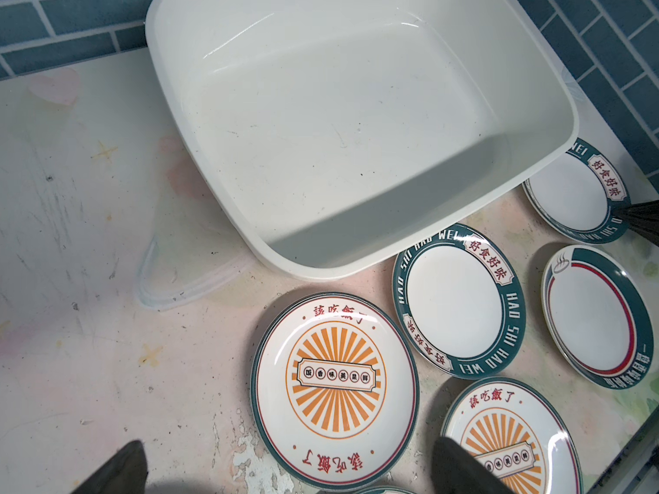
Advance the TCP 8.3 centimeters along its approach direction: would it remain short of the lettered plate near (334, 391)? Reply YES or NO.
YES
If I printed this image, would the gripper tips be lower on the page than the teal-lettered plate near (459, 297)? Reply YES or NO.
YES.
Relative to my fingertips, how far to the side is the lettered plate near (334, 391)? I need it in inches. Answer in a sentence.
The left/right displacement of the lettered plate near (334, 391) relative to the tool tip is 1.9 inches to the right.
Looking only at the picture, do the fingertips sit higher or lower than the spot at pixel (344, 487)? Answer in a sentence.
The fingertips are higher in the picture.
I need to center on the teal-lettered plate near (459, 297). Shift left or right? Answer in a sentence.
To line up with the teal-lettered plate near (459, 297), the gripper must shift right.
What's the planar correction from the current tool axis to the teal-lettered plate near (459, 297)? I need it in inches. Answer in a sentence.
It's 8.4 inches to the right and 4.0 inches down in the gripper's frame.
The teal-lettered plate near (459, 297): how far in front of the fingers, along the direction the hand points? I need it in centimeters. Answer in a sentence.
The approach depth from the fingertips to the teal-lettered plate near (459, 297) is about 25.4 centimeters.
